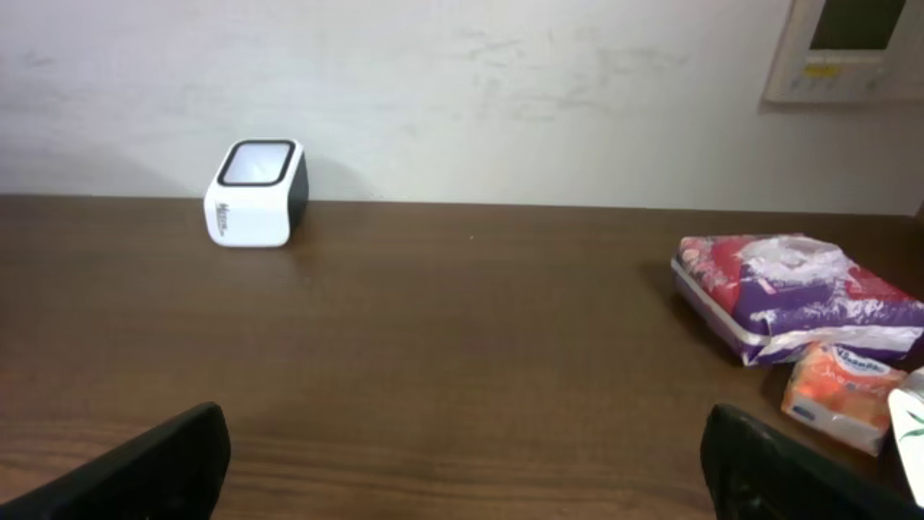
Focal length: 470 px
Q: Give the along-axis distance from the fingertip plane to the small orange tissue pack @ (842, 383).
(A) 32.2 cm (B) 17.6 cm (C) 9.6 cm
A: B
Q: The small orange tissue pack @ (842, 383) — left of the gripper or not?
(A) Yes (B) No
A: B
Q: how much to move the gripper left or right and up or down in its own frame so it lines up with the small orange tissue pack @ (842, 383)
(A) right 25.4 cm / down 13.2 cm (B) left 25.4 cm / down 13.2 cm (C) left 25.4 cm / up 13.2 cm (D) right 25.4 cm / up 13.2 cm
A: A
